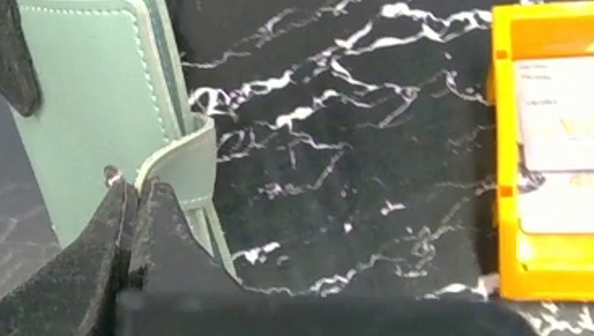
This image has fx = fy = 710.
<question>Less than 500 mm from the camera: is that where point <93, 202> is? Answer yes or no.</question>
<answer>Yes</answer>
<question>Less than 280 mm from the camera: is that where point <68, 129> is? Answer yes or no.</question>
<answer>Yes</answer>
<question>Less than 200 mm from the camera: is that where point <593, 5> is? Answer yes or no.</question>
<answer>No</answer>
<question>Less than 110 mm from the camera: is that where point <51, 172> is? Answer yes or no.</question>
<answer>No</answer>
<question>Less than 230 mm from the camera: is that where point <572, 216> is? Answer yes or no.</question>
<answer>No</answer>
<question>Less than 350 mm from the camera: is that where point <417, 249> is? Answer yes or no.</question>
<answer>No</answer>
